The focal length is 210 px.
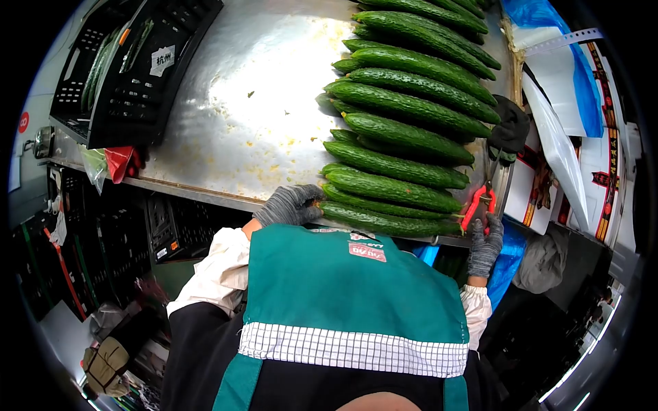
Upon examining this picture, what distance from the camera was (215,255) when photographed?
27.9 centimetres

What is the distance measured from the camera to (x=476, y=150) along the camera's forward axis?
0.389 meters

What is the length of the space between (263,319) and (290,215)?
0.178 meters

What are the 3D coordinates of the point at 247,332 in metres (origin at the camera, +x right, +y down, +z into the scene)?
(-0.073, 0.112, 0.155)

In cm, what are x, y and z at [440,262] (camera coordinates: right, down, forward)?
(38.1, 19.1, 63.0)

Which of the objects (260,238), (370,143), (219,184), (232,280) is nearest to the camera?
(260,238)

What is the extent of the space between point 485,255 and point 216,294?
19.04 inches

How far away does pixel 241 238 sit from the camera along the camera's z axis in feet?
0.978

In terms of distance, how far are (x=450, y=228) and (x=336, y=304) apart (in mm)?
328

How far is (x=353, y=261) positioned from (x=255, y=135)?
31.0 cm

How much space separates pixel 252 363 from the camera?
0.419ft

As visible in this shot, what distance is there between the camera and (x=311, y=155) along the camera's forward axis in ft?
1.282

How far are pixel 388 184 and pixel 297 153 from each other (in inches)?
7.07

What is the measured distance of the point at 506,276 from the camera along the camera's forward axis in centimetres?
52.5

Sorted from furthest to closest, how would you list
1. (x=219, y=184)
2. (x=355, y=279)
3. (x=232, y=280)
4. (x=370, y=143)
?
(x=219, y=184) → (x=370, y=143) → (x=232, y=280) → (x=355, y=279)

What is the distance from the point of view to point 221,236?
1.014ft

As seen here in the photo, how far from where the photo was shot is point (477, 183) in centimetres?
41.2

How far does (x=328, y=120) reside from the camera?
376 mm

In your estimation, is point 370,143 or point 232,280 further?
point 370,143

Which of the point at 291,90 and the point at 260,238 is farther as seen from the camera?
the point at 291,90

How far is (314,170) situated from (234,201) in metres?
0.170

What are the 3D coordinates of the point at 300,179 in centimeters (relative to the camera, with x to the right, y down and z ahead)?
(-5.4, -5.4, 40.0)

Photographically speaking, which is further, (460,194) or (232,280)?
(460,194)
